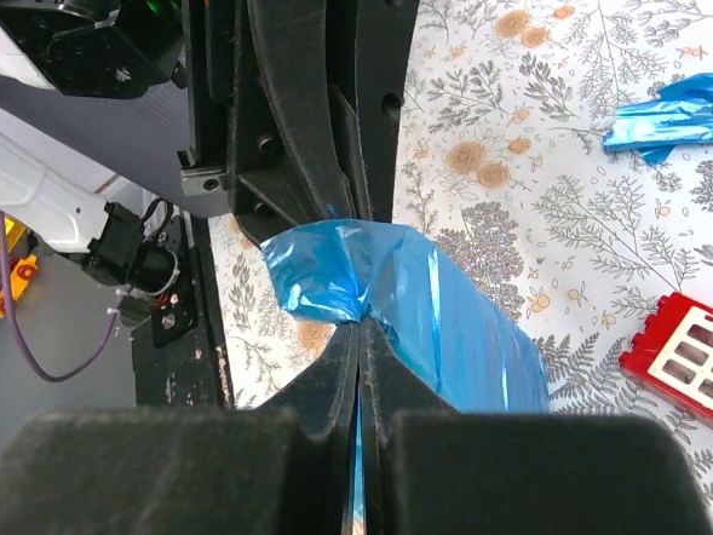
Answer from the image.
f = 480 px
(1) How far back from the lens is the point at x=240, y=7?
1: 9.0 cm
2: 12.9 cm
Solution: 2
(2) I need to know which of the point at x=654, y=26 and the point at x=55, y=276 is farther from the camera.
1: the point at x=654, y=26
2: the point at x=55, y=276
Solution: 2
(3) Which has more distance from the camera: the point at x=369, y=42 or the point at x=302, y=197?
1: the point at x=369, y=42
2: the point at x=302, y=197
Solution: 2
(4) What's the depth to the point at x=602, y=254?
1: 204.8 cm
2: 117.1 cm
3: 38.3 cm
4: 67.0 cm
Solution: 3
